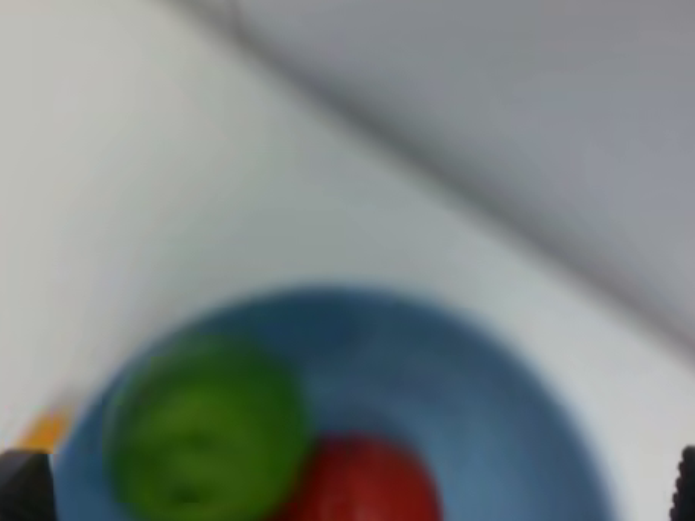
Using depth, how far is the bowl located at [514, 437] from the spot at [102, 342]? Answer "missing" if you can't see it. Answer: 0.174 m.
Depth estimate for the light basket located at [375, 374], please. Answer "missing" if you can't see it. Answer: missing
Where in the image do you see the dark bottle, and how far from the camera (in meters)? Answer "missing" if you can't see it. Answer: missing
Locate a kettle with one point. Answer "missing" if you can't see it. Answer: missing
